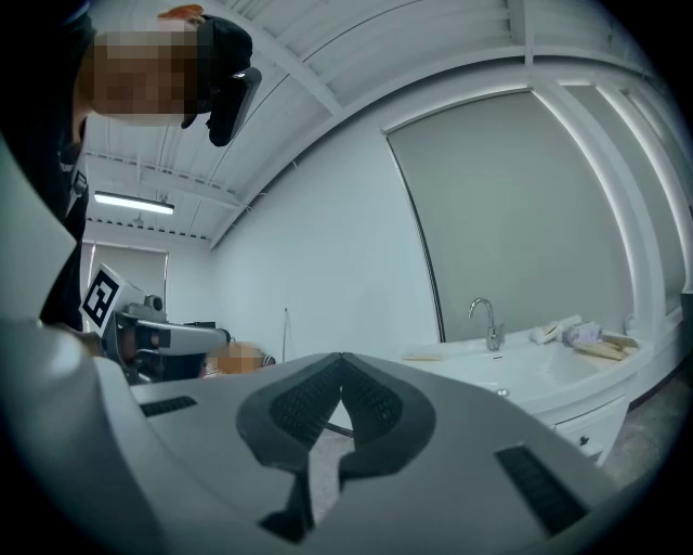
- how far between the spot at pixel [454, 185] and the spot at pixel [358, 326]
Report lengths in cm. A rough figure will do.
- About 115 cm.
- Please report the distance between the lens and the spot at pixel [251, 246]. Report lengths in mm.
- About 2023 mm.
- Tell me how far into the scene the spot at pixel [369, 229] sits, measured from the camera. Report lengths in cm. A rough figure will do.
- About 105 cm.
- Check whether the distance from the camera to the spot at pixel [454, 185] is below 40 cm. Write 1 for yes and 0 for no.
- 0
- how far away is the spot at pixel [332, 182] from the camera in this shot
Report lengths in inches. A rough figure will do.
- About 50 in.
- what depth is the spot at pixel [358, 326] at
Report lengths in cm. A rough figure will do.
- About 105 cm.
